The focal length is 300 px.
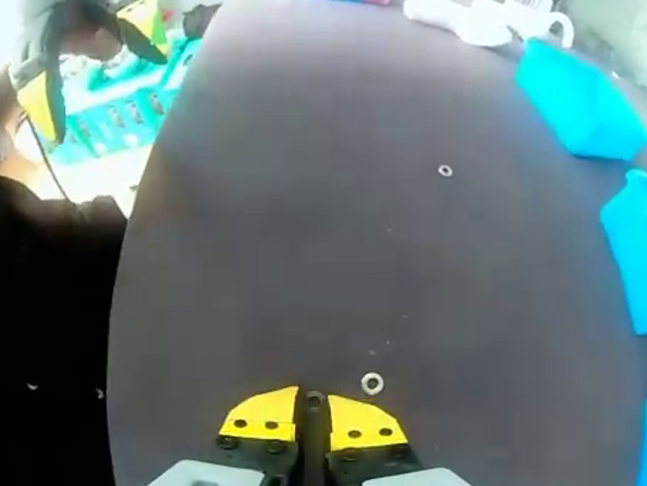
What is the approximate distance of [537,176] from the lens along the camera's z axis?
181mm

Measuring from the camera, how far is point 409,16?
11.07 inches

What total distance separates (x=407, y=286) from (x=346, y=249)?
0.116 ft

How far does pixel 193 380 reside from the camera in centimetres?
11.9

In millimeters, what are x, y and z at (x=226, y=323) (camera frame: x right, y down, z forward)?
(-45, 37, 132)

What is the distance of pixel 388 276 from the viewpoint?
0.144 metres

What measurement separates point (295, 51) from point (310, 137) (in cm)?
12.1

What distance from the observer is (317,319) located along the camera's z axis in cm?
13.4

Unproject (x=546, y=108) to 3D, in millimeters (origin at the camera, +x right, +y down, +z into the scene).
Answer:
(215, -131, 210)

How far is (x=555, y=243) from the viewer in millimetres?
156

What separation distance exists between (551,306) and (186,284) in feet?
0.670

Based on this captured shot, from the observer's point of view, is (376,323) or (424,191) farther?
(424,191)

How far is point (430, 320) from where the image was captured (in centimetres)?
13.5

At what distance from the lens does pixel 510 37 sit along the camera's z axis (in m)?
0.247

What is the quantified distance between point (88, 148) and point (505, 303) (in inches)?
63.53

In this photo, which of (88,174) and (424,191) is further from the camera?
(88,174)

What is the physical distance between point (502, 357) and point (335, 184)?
0.131m

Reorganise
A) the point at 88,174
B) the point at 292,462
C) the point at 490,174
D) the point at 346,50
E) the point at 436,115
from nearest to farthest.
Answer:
1. the point at 292,462
2. the point at 490,174
3. the point at 436,115
4. the point at 346,50
5. the point at 88,174

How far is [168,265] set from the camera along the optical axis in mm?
144

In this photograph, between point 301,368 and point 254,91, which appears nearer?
point 301,368

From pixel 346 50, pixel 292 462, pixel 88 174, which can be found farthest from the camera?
pixel 88 174

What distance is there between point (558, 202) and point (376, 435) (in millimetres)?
205

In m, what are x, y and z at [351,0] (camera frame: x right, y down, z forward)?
(0.038, -0.326, 0.307)
